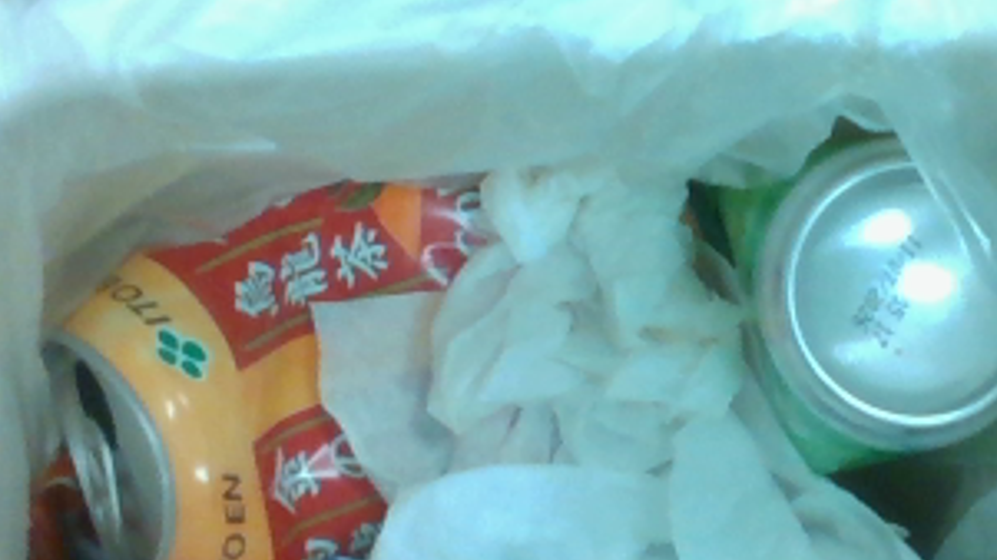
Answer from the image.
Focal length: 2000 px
Can the hand, opened 0.8 inches, get around the green can @ (889, 323)?
[a] Yes [b] No
b
What's the distance to the orange can @ (213, 399) from the camera position?
[a] 32 inches [b] 17 inches [c] 60 inches
b
Say the depth of the green can @ (889, 323).
[a] 60 inches [b] 31 inches [c] 16 inches [d] 117 inches
c
